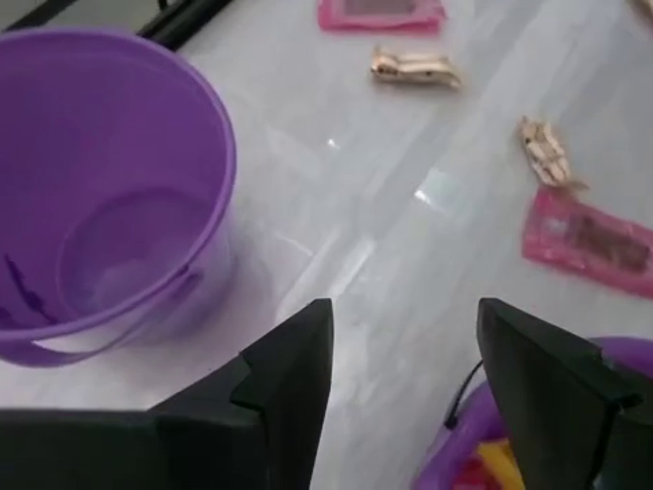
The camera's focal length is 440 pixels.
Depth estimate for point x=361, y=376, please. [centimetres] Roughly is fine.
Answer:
27
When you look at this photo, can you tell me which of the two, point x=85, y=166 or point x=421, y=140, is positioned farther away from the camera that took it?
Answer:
point x=421, y=140
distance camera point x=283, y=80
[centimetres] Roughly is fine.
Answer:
35
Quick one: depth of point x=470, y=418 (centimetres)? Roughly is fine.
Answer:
13
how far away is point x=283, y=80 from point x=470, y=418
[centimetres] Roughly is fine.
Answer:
30
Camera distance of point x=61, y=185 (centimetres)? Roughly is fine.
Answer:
27
